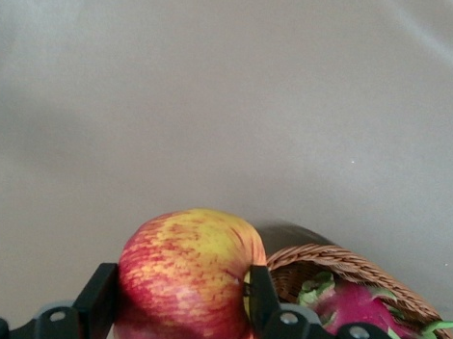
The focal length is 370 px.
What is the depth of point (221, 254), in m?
0.14
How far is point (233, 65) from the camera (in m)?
0.47
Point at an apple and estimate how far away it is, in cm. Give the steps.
Pixel: (182, 330)
Opposite edges: (119, 290), (243, 300)
Span in pixels = √((243 - 119)² + (300 - 290)²) = 124 px
True span ≈ 4.8 cm
Depth = focal length × true span / span in pixels = 370 × 4.8 / 124 = 14.3 cm
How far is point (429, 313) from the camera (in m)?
0.46
